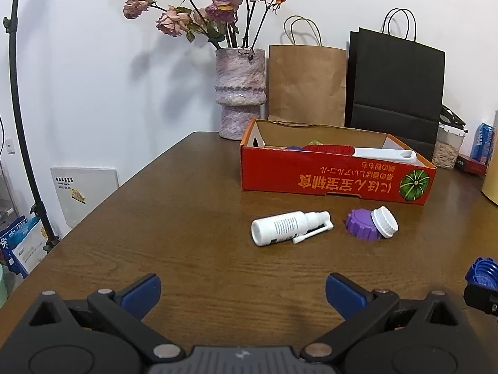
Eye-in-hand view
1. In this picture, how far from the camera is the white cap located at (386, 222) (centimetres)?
27.9 centimetres
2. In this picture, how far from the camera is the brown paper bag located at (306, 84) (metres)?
0.588 metres
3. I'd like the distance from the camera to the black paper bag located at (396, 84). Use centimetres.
49.7 centimetres
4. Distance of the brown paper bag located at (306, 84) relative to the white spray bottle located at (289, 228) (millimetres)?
474 millimetres
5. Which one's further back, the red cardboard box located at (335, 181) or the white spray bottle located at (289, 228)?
the red cardboard box
